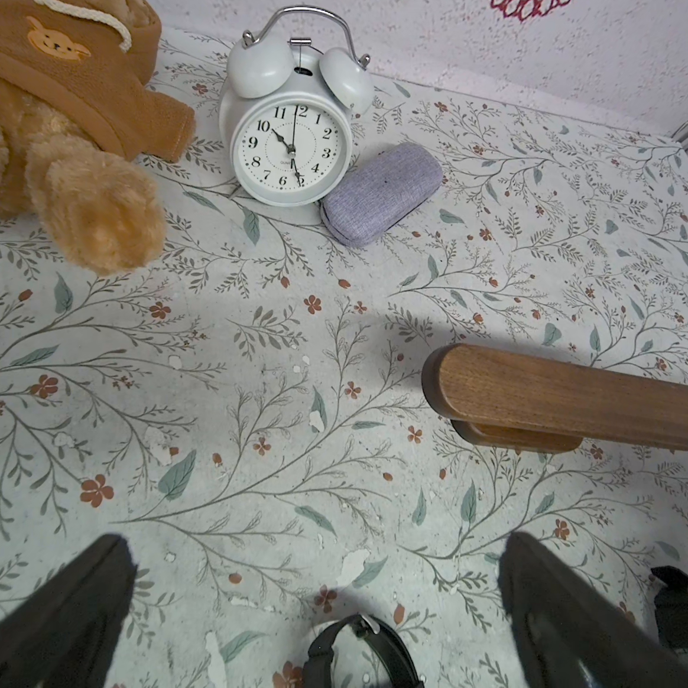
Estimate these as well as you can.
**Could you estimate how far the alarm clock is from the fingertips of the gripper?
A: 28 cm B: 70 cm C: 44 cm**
A

